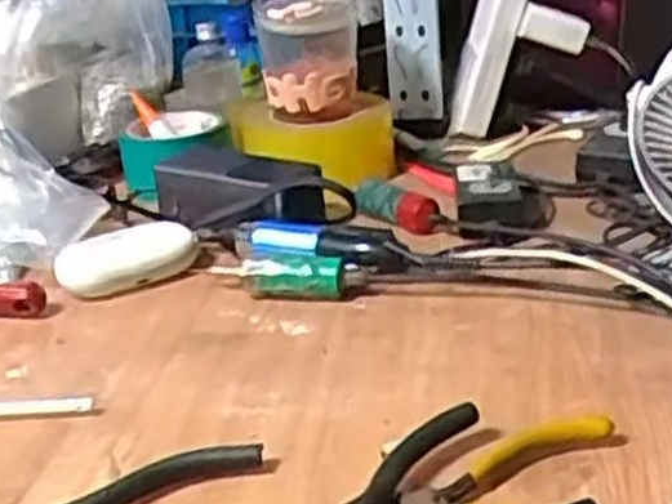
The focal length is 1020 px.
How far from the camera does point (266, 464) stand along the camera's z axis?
49.0 cm

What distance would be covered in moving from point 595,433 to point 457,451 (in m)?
0.065

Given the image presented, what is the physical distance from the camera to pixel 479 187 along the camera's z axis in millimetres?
725

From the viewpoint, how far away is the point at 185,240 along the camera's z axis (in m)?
0.691

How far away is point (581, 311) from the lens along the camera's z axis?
606 millimetres

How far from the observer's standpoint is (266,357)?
59.0cm

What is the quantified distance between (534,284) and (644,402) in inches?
4.93

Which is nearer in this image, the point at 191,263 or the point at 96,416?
the point at 96,416

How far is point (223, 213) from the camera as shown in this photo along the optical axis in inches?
28.25

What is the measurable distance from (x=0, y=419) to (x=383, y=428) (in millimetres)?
202

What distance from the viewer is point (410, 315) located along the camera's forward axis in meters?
0.621

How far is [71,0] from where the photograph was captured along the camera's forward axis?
0.899m

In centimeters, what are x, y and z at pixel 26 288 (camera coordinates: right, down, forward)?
(-19.4, 2.2, 64.5)

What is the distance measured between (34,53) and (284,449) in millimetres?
527

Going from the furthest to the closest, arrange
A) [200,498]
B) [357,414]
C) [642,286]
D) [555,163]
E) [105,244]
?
[555,163] → [105,244] → [642,286] → [357,414] → [200,498]

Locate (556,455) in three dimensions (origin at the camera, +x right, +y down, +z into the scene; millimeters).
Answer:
(103, 95, 482)

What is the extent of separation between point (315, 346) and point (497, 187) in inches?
8.10

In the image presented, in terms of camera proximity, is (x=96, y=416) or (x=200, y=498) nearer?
(x=200, y=498)

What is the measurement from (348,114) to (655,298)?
0.336 m

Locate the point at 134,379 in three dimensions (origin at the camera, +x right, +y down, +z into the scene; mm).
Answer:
(-112, 71, 573)

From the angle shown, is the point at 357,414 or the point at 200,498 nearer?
the point at 200,498

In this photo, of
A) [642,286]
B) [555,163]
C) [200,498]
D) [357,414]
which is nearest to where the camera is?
[200,498]

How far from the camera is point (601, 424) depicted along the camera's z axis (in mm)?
484
